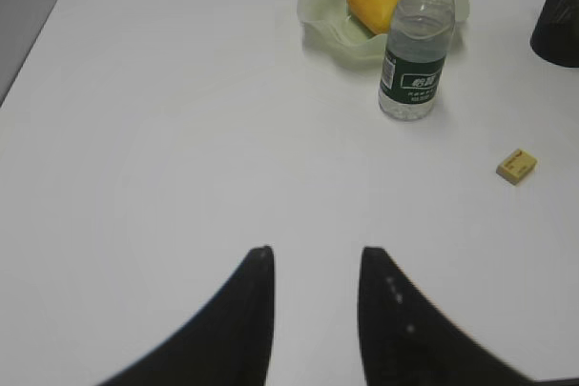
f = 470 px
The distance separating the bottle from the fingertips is 34.4 centimeters.
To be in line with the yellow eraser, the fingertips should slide 19.5 centimeters to the right.
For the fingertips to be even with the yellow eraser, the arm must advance 30.9 centimeters.
